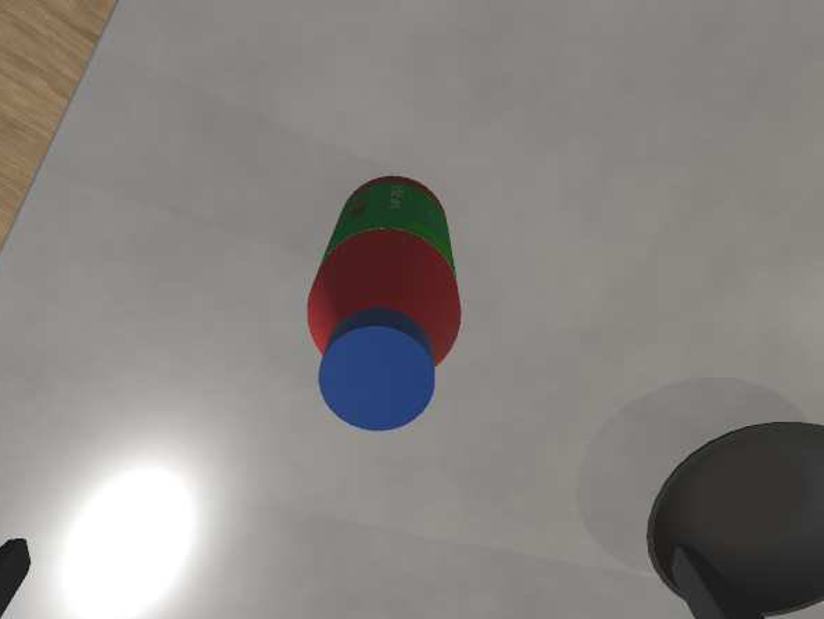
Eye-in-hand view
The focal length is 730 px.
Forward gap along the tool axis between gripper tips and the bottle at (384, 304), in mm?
86 mm

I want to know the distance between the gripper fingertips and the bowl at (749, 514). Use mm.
316 mm

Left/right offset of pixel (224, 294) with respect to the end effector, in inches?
3 in to the left

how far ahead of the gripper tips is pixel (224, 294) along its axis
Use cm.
22 cm

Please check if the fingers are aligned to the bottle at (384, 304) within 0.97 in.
yes

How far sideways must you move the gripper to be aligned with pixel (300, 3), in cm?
3 cm to the left

